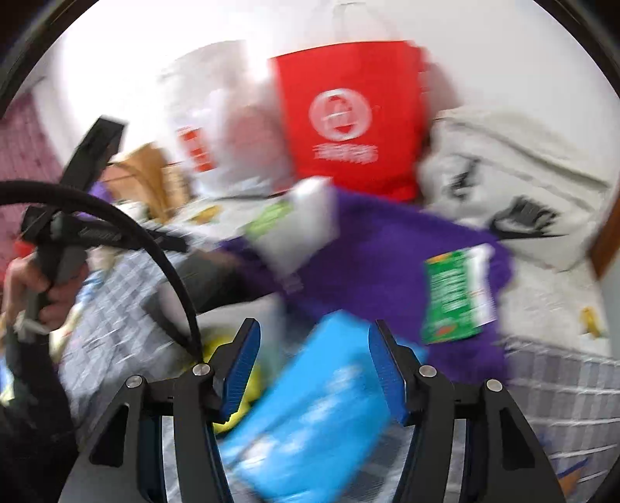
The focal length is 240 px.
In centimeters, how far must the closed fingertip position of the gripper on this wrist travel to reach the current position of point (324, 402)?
6.3

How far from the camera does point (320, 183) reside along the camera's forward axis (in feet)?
1.002

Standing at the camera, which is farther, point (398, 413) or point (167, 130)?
point (167, 130)

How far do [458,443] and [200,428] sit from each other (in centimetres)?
21.8

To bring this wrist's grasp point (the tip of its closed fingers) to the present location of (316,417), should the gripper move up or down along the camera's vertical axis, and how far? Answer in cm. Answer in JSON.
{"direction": "down", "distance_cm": 6.9}

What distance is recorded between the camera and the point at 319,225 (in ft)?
1.053

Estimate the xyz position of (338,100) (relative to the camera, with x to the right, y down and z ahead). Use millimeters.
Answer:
(34, -240, 290)

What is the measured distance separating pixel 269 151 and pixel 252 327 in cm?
40.1

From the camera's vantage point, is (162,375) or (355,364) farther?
(162,375)

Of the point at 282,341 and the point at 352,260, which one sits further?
the point at 352,260

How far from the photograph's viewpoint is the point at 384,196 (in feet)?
1.209

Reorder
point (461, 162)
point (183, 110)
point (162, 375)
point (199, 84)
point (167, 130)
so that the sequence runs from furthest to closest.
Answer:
point (167, 130) > point (183, 110) > point (199, 84) > point (461, 162) > point (162, 375)

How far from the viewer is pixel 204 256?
0.268m

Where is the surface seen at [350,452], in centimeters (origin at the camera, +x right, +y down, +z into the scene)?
(2.3, 12.3, 11.7)

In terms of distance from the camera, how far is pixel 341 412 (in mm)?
138

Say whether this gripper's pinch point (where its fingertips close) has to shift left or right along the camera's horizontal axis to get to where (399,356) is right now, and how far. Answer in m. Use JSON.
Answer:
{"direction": "right", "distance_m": 0.031}

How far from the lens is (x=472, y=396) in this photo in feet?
0.198

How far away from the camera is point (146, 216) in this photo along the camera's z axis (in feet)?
3.292

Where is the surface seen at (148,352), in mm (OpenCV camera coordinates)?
(-220, 118, 241)

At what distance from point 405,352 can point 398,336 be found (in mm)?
156

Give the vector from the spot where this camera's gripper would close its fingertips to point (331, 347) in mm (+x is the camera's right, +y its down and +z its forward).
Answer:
(11, 30, 49)

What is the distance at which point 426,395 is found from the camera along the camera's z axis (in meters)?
0.062

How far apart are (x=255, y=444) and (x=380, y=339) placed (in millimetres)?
121

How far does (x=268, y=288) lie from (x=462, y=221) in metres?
0.276

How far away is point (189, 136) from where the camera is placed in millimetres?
352

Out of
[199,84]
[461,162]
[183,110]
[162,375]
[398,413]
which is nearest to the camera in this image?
[398,413]

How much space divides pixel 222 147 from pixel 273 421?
1.335ft
